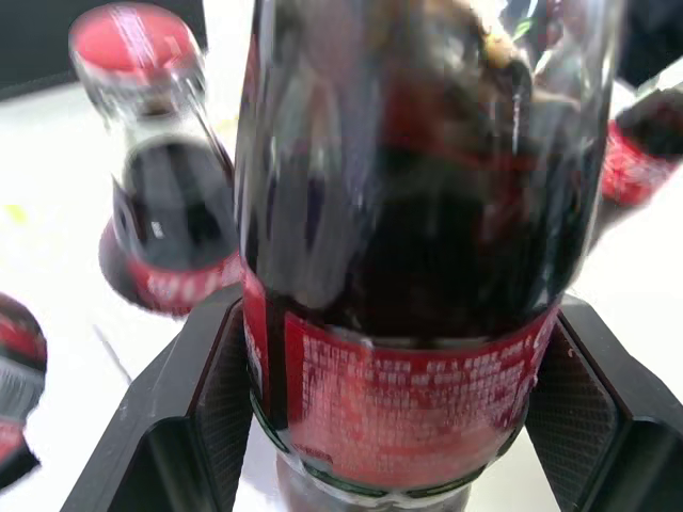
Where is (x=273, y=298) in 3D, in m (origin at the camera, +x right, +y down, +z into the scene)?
(-0.009, 0.005, 0.057)

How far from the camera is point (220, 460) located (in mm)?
65

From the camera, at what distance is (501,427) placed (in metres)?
0.065

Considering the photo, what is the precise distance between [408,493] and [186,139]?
11.2 centimetres

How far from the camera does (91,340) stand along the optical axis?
15.0 centimetres

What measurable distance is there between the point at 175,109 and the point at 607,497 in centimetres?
12.8

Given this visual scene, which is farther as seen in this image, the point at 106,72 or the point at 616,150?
the point at 616,150

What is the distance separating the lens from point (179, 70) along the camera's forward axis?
0.109 meters

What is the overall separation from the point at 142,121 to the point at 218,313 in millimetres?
73

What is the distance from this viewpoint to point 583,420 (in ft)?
0.207

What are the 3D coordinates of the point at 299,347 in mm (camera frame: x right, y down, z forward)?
(-6, 12, 57)

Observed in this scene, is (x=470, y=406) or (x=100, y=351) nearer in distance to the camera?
(x=470, y=406)

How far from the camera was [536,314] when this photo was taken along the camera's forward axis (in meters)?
0.057

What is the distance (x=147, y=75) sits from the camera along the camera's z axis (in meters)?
0.106

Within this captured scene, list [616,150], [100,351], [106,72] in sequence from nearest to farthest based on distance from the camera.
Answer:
[106,72] < [100,351] < [616,150]

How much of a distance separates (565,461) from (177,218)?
0.126 meters

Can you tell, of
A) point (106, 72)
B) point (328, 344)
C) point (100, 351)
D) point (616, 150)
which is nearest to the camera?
point (328, 344)

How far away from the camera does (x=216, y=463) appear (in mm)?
64

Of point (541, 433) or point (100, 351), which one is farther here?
point (100, 351)

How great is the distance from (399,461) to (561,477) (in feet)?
0.095

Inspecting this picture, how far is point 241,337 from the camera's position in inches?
2.91

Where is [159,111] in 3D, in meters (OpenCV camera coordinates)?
(-0.050, -0.041, 0.116)

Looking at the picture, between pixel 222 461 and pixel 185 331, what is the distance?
0.022 metres
